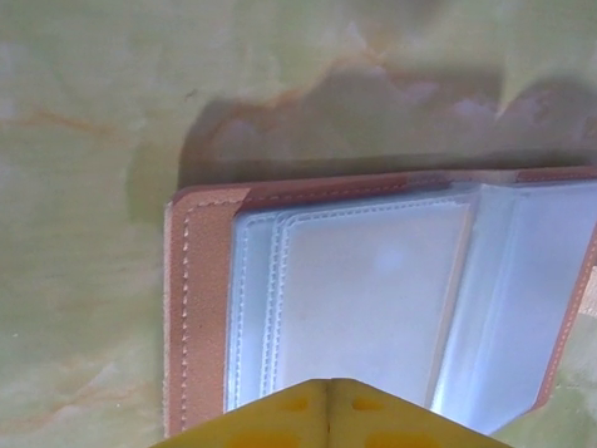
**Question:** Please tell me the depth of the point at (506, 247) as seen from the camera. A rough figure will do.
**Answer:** 5 inches

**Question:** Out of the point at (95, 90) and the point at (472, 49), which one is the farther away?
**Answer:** the point at (472, 49)

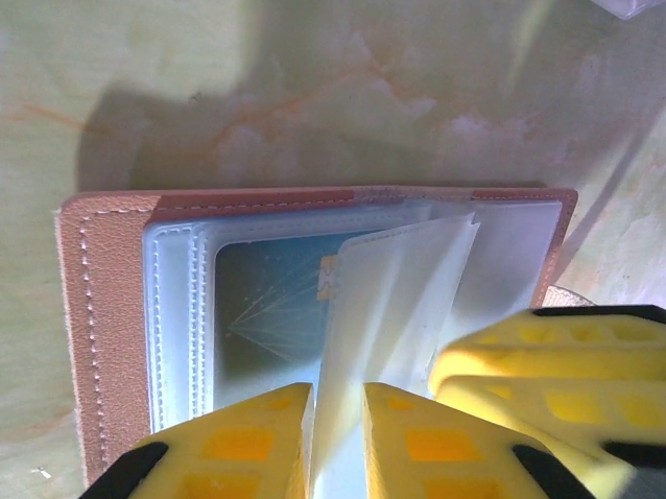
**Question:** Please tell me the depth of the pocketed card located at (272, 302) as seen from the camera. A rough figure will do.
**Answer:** 4 inches

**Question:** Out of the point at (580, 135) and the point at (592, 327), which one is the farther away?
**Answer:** the point at (580, 135)

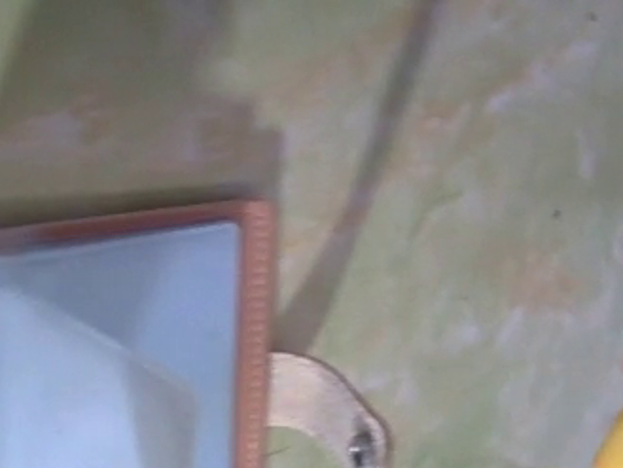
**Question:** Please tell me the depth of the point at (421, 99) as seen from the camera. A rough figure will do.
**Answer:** 9 inches

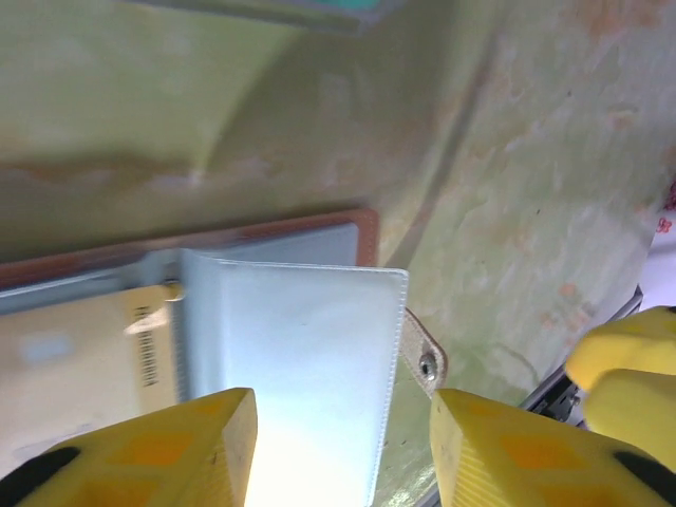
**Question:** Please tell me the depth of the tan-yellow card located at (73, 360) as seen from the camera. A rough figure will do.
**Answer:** 4 inches

